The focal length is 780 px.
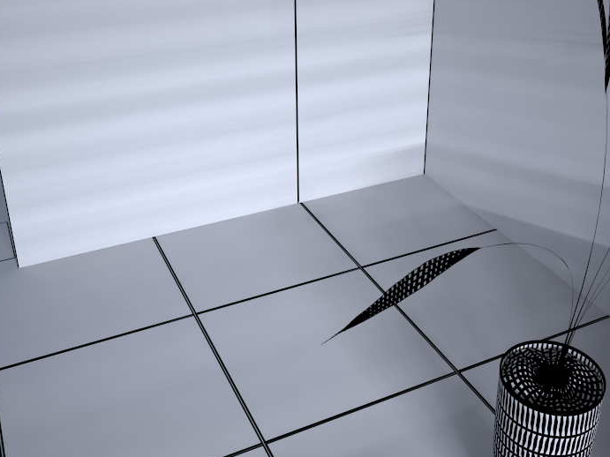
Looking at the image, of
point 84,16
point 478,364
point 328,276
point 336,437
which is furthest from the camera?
point 328,276

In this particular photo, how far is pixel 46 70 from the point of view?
253 cm

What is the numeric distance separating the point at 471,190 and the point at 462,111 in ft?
1.05

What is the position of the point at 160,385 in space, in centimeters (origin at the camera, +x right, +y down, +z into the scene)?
(-41, 44, 230)

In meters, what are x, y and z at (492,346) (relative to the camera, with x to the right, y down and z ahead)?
(0.57, 0.36, 2.41)

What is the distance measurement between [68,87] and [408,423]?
1512 mm

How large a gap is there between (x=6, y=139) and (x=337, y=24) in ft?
4.03

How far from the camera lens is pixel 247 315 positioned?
8.42 ft

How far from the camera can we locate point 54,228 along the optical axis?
9.22 feet

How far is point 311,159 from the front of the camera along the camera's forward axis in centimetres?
312

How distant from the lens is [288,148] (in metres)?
3.05

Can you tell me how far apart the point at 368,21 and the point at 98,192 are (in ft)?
3.89

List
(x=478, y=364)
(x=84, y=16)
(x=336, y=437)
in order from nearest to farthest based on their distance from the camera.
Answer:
(x=336, y=437) → (x=478, y=364) → (x=84, y=16)

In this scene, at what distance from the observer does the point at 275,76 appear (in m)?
2.88

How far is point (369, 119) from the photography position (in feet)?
10.3

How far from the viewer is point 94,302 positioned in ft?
8.68

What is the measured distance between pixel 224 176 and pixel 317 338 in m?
0.83

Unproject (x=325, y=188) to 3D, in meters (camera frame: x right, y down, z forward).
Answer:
(0.08, -0.17, 3.22)

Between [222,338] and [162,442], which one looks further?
[222,338]

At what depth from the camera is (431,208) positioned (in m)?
3.14

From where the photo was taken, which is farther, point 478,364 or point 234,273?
point 234,273

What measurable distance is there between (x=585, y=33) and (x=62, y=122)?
1723mm

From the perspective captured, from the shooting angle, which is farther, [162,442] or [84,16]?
[84,16]
